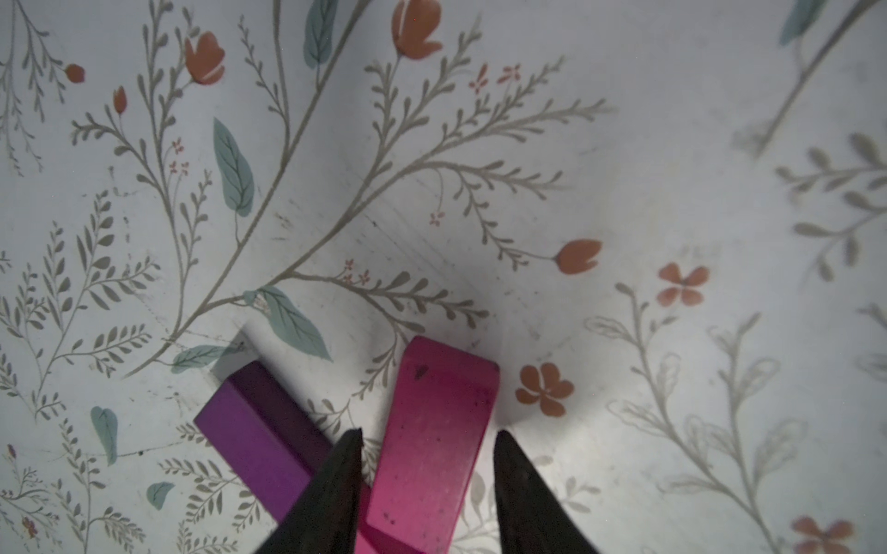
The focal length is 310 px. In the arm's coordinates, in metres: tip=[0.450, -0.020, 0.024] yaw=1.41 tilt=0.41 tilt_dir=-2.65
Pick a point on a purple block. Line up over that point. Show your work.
Purple block: pixel (249, 421)
Going straight down, the gripper lands at: (431, 449)
Offset right in the image ≈ -0.066 m
Offset up in the image ≈ -0.002 m
Image right, in the arm's axes = (cos(yaw), sin(yaw)) = (cos(1.41), sin(1.41)) = (0.160, 0.987)
Image up, in the arm's axes = (-sin(yaw), cos(yaw)) = (-0.987, 0.160)
Move = offset right * image right + offset up * image up = -0.066 * (0.160, 0.987) + (-0.002) * (-0.987, 0.160) = (-0.009, -0.065) m
Target = tip + move = (0.450, -0.020) + (-0.009, -0.065) = (0.441, -0.085) m
Distance to move = sqrt((-0.009)^2 + (-0.065)^2) = 0.066 m
Lined up before the move (within 0.02 m)? 0.066 >= 0.02, so no
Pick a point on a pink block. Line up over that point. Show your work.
Pink block: pixel (440, 392)
Going straight down, the gripper lands at: (431, 449)
Offset right in the image ≈ 0.004 m
Offset up in the image ≈ 0.019 m
Image right, in the arm's axes = (cos(yaw), sin(yaw)) = (cos(1.41), sin(1.41)) = (0.160, 0.987)
Image up, in the arm's axes = (-sin(yaw), cos(yaw)) = (-0.987, 0.160)
Move = offset right * image right + offset up * image up = 0.004 * (0.160, 0.987) + 0.019 * (-0.987, 0.160) = (-0.018, 0.007) m
Target = tip + move = (0.450, -0.020) + (-0.018, 0.007) = (0.432, -0.013) m
Distance to move = sqrt((-0.018)^2 + 0.007^2) = 0.019 m
Lined up before the move (within 0.02 m)? 0.019 < 0.02, so yes
